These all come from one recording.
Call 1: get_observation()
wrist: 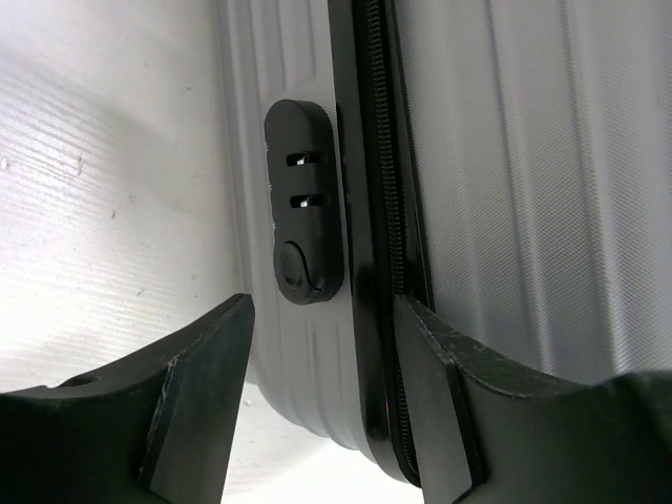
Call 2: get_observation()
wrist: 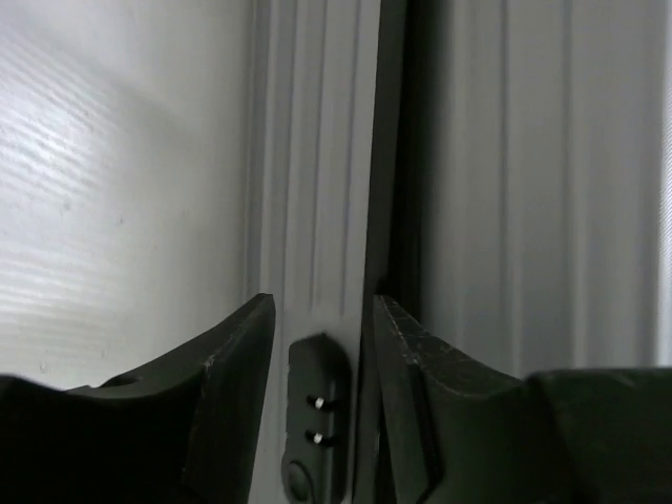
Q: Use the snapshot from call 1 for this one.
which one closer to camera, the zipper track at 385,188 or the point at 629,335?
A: the point at 629,335
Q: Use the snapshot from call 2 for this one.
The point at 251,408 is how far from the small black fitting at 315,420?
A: 0.046 metres
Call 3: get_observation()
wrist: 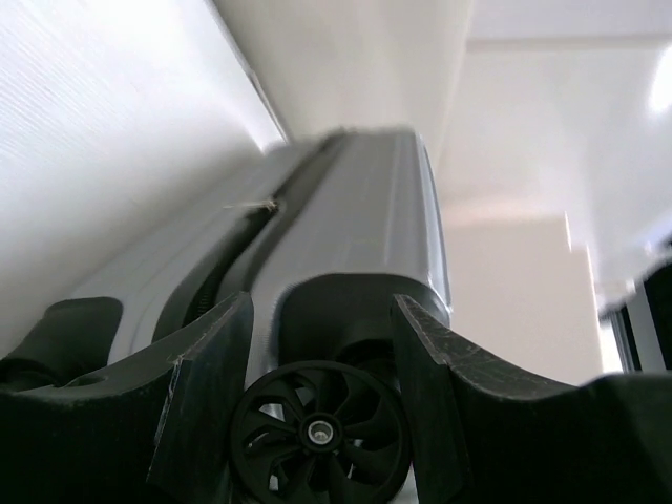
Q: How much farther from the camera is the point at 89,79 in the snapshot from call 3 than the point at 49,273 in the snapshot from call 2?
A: 0.120 metres
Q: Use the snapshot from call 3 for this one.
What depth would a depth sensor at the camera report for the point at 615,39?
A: 0.575 metres
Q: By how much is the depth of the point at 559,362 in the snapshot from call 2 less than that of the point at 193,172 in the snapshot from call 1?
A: 0.092 metres
